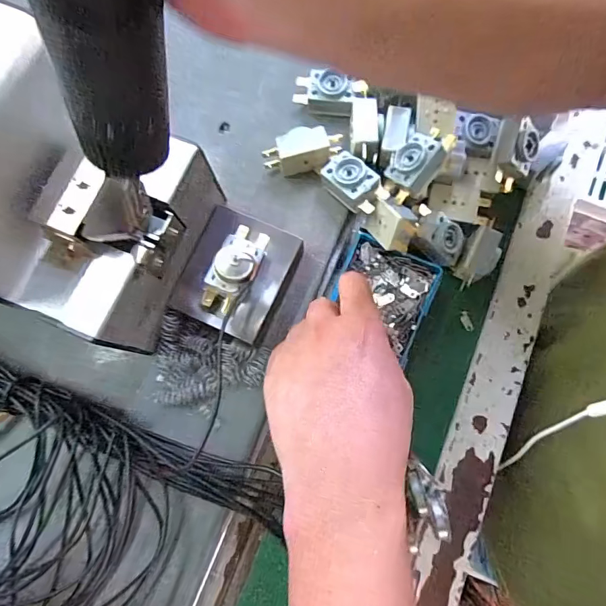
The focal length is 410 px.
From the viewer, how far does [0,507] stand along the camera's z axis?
27.9 cm

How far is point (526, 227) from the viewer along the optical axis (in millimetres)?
339

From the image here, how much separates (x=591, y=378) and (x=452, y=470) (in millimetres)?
114

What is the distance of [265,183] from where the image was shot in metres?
0.324

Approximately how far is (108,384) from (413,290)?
0.234 metres

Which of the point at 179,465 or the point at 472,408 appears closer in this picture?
the point at 179,465

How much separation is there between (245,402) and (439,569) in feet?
0.587

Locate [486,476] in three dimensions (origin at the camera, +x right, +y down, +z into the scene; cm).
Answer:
(13.3, 12.6, 30.0)

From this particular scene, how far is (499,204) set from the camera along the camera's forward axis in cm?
33.8

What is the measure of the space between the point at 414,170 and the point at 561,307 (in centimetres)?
17.1

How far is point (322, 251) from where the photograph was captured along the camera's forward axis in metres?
0.309

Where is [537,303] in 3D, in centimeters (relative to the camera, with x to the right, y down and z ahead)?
(18.5, 0.0, 32.7)

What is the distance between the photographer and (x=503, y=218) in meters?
0.338

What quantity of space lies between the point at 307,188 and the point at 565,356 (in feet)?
0.758

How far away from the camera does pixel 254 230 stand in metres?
0.289

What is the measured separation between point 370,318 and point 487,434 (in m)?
0.153

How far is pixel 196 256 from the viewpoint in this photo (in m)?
0.291

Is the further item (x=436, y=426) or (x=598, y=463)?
(x=436, y=426)

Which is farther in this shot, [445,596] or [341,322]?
[445,596]

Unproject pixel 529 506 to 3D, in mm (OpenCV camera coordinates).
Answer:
(168, 151, 308)

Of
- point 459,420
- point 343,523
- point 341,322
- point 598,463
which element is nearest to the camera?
point 343,523

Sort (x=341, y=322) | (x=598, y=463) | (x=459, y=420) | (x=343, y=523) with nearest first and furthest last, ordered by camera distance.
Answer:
(x=343, y=523), (x=341, y=322), (x=598, y=463), (x=459, y=420)

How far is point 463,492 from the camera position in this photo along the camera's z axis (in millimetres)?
298
